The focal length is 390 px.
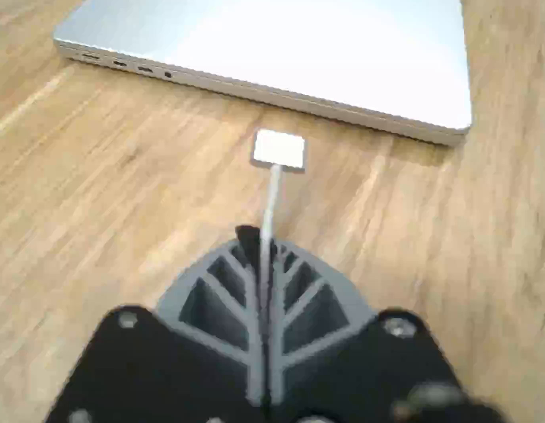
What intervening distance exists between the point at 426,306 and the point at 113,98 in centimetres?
17.0

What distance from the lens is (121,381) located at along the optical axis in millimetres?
66

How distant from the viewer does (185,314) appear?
0.085 meters

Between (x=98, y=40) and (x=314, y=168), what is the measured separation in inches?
5.14

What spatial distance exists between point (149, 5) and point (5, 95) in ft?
0.309

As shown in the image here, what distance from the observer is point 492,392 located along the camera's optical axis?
132 millimetres

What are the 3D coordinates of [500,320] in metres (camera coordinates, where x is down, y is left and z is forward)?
(0.042, -0.085, 0.144)

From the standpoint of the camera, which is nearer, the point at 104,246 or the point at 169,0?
the point at 104,246

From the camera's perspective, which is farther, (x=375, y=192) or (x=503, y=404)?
(x=375, y=192)

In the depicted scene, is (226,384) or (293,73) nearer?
(226,384)

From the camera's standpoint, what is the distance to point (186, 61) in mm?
180

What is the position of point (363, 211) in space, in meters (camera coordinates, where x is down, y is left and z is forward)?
(0.001, -0.038, 0.163)

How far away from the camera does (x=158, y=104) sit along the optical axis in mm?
186

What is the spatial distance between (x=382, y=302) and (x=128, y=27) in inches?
7.18

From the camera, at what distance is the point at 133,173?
6.55 inches

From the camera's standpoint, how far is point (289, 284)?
0.318 ft

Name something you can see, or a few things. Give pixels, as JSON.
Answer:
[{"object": "thin white charging cable", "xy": [271, 197]}]

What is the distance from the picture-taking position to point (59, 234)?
15.1 cm
